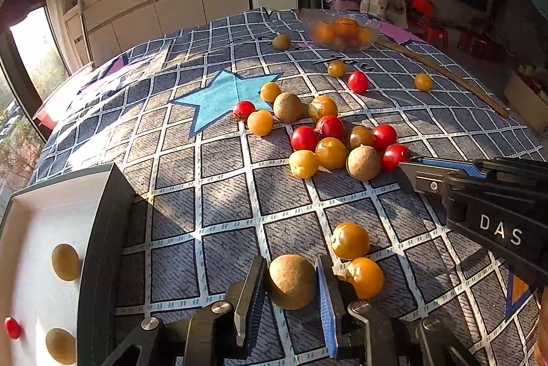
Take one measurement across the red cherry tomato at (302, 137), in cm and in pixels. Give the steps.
Real size ≈ 1.9 cm
Edges: (291, 137), (318, 139)
Size in the image = √((318 - 291)² + (139 - 137)²) = 27 px
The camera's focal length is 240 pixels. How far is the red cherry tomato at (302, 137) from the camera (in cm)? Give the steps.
Distance = focal length · real size / size in the image = 240 · 1.9 / 27 = 16.9 cm
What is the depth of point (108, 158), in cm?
18.5
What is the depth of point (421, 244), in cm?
13.4
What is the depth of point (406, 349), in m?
0.06
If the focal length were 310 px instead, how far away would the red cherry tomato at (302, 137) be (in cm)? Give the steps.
Distance = focal length · real size / size in the image = 310 · 1.9 / 27 = 21.8 cm
